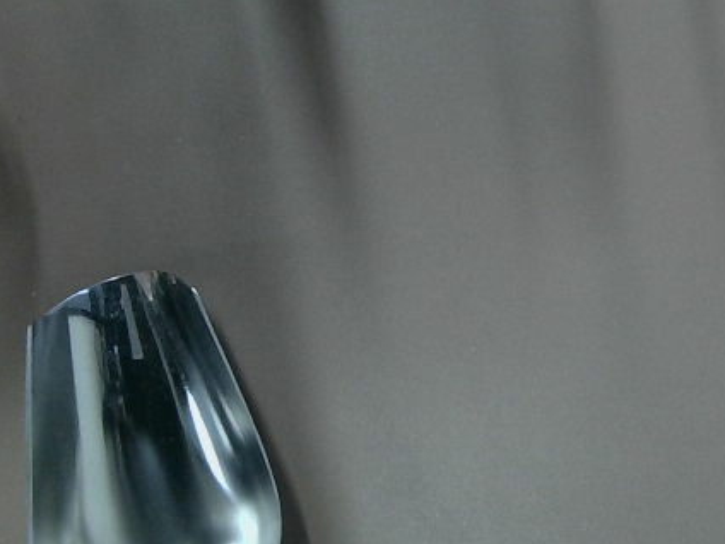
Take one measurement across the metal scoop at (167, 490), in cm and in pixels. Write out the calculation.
Physical size ≈ 9.3 cm
Opposite edges: (31, 494), (274, 487)
Size in the image = √((274 − 31)² + (494 − 487)²) = 243 px
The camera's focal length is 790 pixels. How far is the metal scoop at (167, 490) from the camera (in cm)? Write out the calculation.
Depth = focal length × physical size / size in the image = 790 × 9.3 / 243 = 30.2 cm
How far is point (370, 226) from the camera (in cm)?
32.4
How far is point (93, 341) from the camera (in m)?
0.314
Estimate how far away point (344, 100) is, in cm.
32.0
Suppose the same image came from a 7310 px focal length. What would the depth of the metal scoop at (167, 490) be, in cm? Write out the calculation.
Depth = focal length × physical size / size in the image = 7310 × 9.3 / 243 = 279.8 cm
